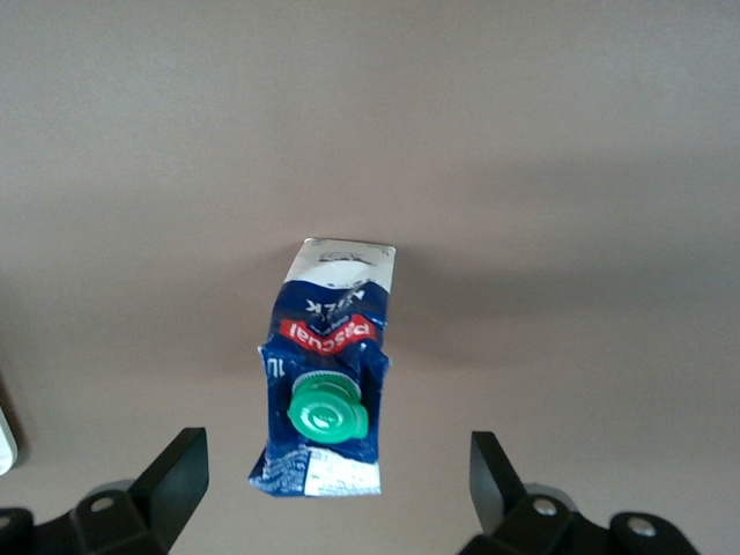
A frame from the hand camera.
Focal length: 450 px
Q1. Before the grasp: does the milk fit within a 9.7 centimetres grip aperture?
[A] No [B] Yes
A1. B

